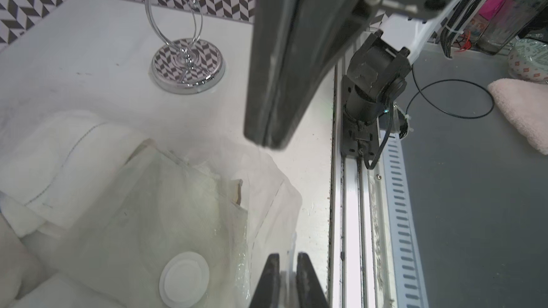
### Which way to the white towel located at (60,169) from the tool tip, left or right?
left

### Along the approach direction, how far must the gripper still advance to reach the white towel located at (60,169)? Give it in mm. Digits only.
180

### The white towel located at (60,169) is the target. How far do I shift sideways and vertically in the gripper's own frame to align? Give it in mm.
left: 298, then down: 85

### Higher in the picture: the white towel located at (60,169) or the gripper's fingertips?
the white towel located at (60,169)

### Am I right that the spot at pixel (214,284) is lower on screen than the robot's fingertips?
yes

